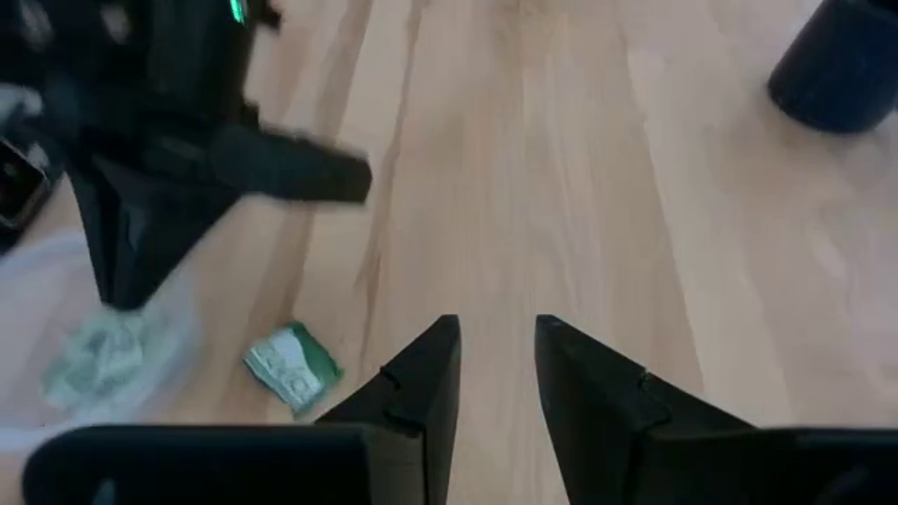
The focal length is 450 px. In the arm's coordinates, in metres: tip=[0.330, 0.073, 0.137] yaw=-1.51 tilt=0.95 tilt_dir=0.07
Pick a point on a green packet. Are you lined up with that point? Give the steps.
Green packet: at (288, 359)
Spot straight below the gripper: (476, 447)
Error right in the picture ≈ -0.100 m
Error up in the picture ≈ 0.041 m
Picture right, in the arm's axes = (cos(yaw), sin(yaw)) = (cos(-1.51), sin(-1.51)) = (0.061, -0.998)
Picture up, in the arm's axes = (-sin(yaw), cos(yaw)) = (0.998, 0.061)
Move = error right * picture right + error up * picture up = -0.100 * (0.061, -0.998) + 0.041 * (0.998, 0.061) = (0.035, 0.102) m
Goal = tip + move = (0.330, 0.073) + (0.035, 0.102) = (0.365, 0.175) m
Length of the move = sqrt(0.035^2 + 0.102^2) = 0.108 m
Lined up (within 0.02 m)? 0.108 >= 0.02, so no
